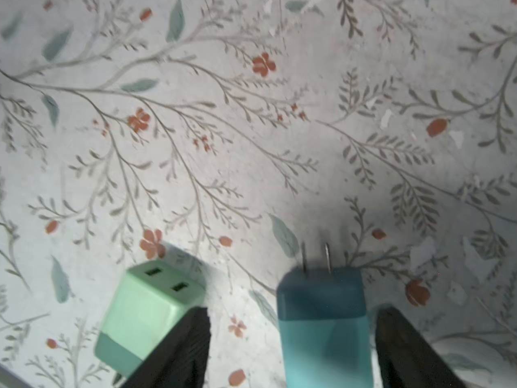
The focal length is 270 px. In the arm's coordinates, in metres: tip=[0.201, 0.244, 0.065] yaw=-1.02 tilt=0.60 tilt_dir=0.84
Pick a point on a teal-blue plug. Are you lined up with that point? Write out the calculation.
Teal-blue plug: pixel (324, 331)
Going straight down, the gripper lands at: (311, 296)
Gap right in the picture ≈ 0.005 m
Gap up in the picture ≈ -0.013 m
Picture right, in the arm's axes = (cos(yaw), sin(yaw)) = (cos(-1.02), sin(-1.02)) = (0.523, -0.852)
Picture up, in the arm's axes = (-sin(yaw), cos(yaw)) = (0.852, 0.523)
Move = gap right × picture right + gap up × picture up = 0.005 × (0.523, -0.852) + (-0.013) × (0.852, 0.523) = (-0.008, -0.011) m
Target = tip + move = (0.201, 0.244) + (-0.008, -0.011) = (0.193, 0.233) m
Distance to move = √((-0.008)² + (-0.011)²) = 0.014 m
Lined up (within 0.02 m)? 0.014 < 0.02, so yes
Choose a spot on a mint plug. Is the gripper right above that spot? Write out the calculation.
Mint plug: pixel (147, 312)
Going straight down, the gripper lands at: (311, 296)
Gap right in the picture ≈ -0.086 m
Gap up in the picture ≈ -0.014 m
Picture right, in the arm's axes = (cos(yaw), sin(yaw)) = (cos(-1.02), sin(-1.02)) = (0.523, -0.852)
Picture up, in the arm's axes = (-sin(yaw), cos(yaw)) = (0.852, 0.523)
Move = gap right × picture right + gap up × picture up = -0.086 × (0.523, -0.852) + (-0.014) × (0.852, 0.523) = (-0.057, 0.066) m
Target = tip + move = (0.201, 0.244) + (-0.057, 0.066) = (0.144, 0.310) m
Distance to move = √((-0.057)² + 0.066²) = 0.087 m
Lined up (within 0.02 m)? 0.087 ≥ 0.02, so no
